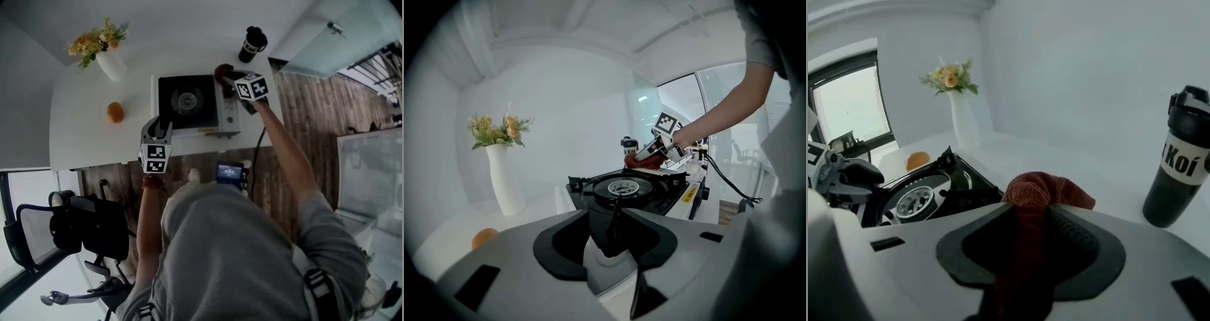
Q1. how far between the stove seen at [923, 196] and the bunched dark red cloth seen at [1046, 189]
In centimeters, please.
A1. Somewhere around 19.7 centimeters.

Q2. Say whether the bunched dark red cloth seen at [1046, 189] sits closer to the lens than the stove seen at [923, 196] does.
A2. Yep

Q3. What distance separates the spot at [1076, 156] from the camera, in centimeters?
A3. Roughly 37.4 centimeters from the viewpoint.

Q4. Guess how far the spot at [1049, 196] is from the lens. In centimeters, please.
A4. About 11.0 centimeters.

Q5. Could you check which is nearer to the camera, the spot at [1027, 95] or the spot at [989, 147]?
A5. Closer: the spot at [989, 147]

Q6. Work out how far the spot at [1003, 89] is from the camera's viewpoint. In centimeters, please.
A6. Roughly 119.5 centimeters from the viewpoint.

